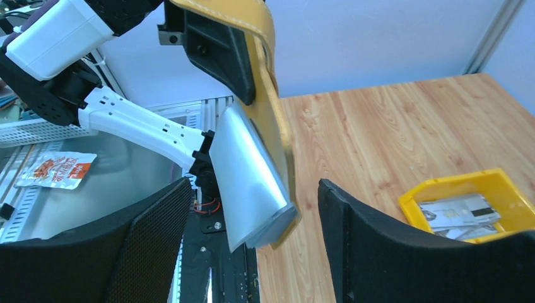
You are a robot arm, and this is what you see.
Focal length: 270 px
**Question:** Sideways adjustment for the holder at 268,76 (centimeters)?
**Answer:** right: 0.8

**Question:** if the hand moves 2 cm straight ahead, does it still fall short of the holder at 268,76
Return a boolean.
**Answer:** true

